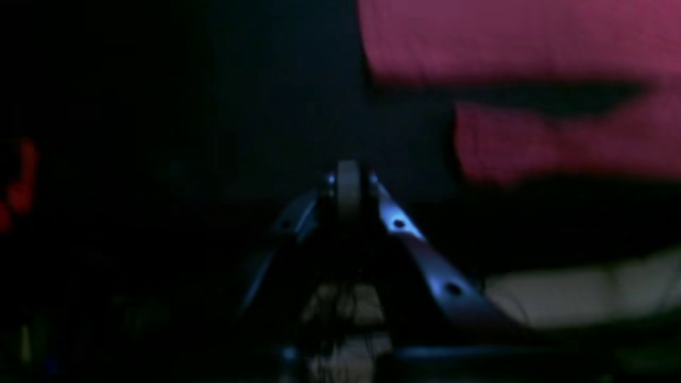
the spot at column 584, row 75 further than 45 cm from cam
Answer:
no
Between the spot at column 364, row 55 and the spot at column 395, row 155, which is nearer the lens?
Answer:
the spot at column 395, row 155
Work out how far the spot at column 255, row 285 is from the camera's viewpoint. Use centimetres.
Answer:
6.3 cm
Going by depth from the camera, is the spot at column 672, row 40 the nearer one relative to the spot at column 426, row 125?
Answer:
no
i need the depth for the spot at column 640, row 49
Use centimetres.
Answer:
27.5 cm
